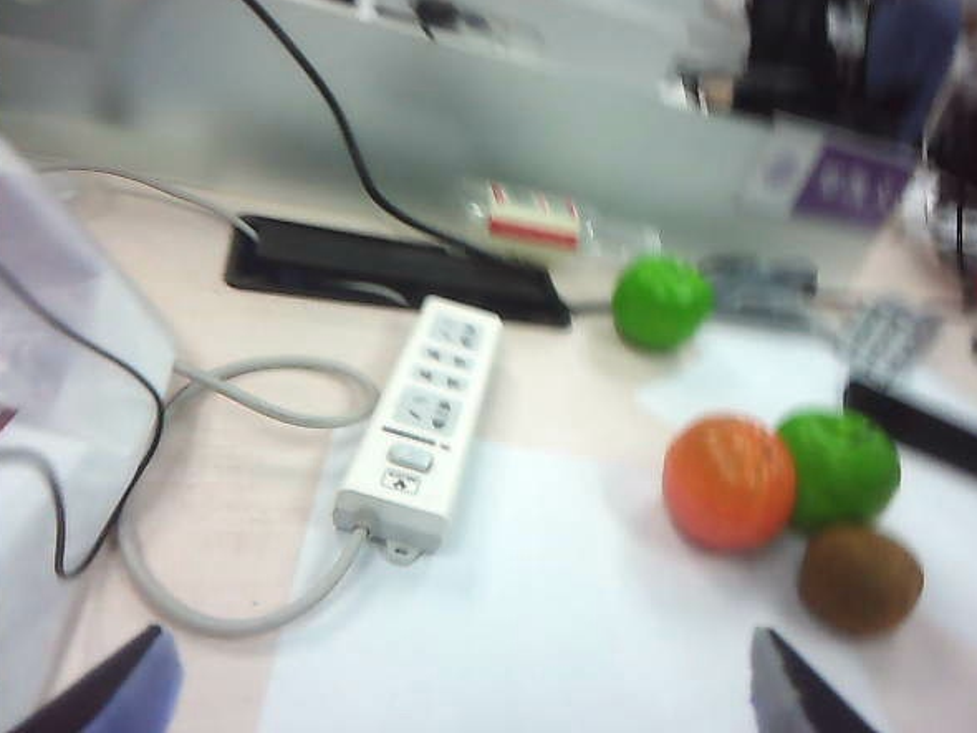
Question: Nearest to the fingers out of the kiwi and the white power strip at (398, 488)?
Answer: The white power strip.

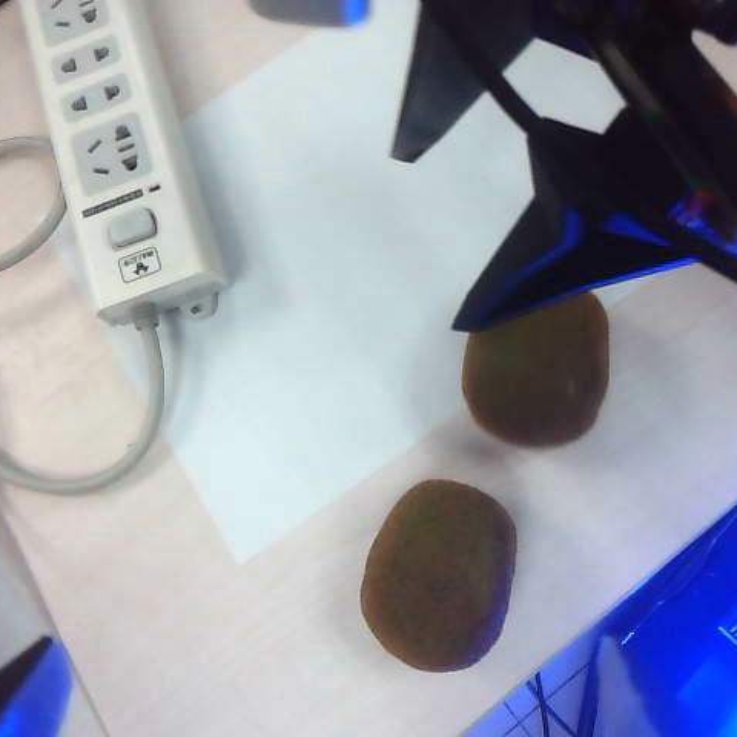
Question: Nearest to the fingers out of the white power strip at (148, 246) and the kiwi at (441, 556)?
Answer: The kiwi.

